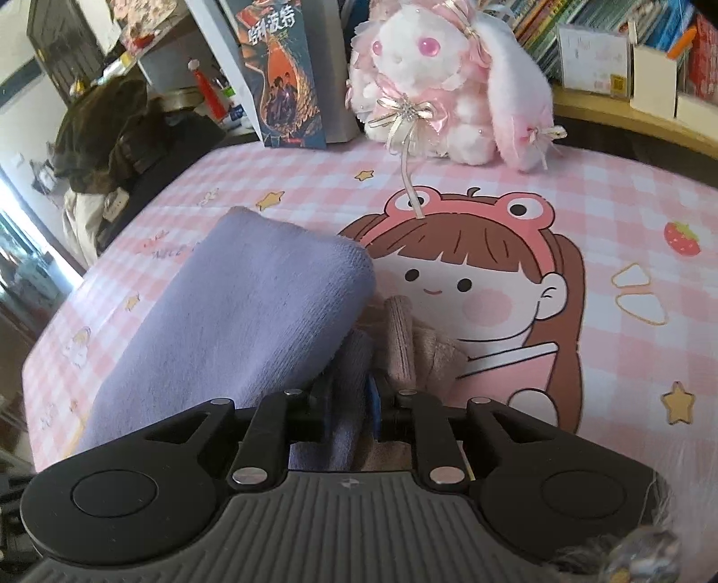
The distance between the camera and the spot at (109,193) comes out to 54cm.
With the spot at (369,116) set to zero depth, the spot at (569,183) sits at -9cm.
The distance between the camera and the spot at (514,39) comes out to 19cm.
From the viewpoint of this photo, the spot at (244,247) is 21cm away.
